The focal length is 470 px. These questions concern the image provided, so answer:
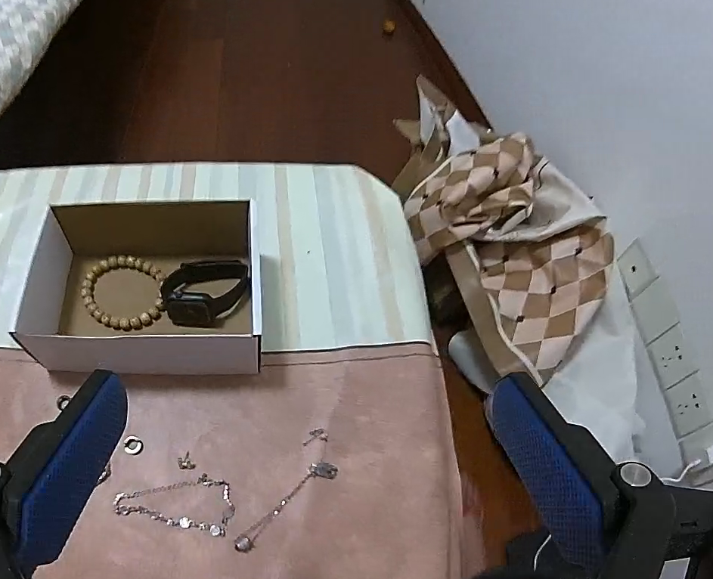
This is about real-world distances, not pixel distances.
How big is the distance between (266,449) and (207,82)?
4.055ft

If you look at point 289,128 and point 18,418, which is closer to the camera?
point 18,418

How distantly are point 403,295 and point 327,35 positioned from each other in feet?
4.668

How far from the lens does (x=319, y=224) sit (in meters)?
0.440

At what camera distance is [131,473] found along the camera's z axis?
292 millimetres

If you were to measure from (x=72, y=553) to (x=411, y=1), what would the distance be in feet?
6.478

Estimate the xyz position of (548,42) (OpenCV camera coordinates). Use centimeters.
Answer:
(45.1, -54.2, 88.6)

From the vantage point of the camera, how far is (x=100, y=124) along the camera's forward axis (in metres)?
1.078

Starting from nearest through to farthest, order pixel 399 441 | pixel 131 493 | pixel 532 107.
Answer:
pixel 131 493
pixel 399 441
pixel 532 107

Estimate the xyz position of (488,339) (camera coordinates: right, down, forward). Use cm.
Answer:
(21.0, 8.2, 71.9)

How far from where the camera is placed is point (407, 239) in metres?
0.445

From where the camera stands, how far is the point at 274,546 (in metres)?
0.287

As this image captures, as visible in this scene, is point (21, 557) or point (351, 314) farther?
point (351, 314)

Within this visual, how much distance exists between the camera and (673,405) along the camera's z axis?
643 mm

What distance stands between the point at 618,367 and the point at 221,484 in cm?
68.0

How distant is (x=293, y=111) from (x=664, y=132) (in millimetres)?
953

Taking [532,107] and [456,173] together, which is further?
[532,107]

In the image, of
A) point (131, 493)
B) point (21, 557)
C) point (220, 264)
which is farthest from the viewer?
point (220, 264)

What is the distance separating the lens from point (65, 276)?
352 millimetres

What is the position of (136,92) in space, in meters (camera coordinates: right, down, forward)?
(-0.640, -0.572, 1.168)

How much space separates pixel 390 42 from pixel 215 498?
1.640m

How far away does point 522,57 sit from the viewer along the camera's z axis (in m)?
0.999

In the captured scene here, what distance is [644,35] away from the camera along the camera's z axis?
2.009 feet
